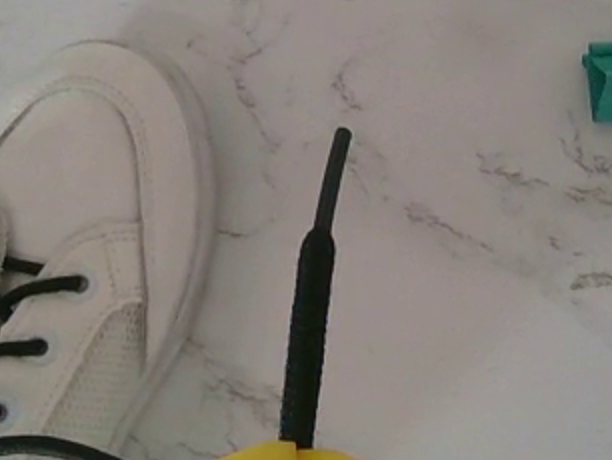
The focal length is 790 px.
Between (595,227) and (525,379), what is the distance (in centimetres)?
5.3

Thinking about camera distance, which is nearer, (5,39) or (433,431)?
(433,431)

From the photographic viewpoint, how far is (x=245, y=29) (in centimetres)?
27.9

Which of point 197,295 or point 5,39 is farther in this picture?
point 5,39

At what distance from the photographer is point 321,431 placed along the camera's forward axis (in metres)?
0.251

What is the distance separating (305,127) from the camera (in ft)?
0.884

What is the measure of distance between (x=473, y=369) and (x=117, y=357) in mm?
110

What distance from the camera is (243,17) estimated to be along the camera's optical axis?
27.9 cm

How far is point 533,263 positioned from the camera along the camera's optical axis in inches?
9.97

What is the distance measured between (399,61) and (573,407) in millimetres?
125

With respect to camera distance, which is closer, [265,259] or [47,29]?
[265,259]

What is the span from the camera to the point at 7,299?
208 millimetres

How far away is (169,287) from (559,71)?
0.148 meters

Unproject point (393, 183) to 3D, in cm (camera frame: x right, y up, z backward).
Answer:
(2.9, 1.6, -26.3)

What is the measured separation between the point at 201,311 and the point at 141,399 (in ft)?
0.125

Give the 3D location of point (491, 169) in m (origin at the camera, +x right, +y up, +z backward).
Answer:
(0.061, 0.020, -0.260)

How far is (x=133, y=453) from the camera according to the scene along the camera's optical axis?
0.256m

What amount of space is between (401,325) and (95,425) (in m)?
0.099

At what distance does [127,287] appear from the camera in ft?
0.703

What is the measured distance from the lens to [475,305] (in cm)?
25.3

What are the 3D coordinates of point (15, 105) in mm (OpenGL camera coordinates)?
(-89, 38, -237)
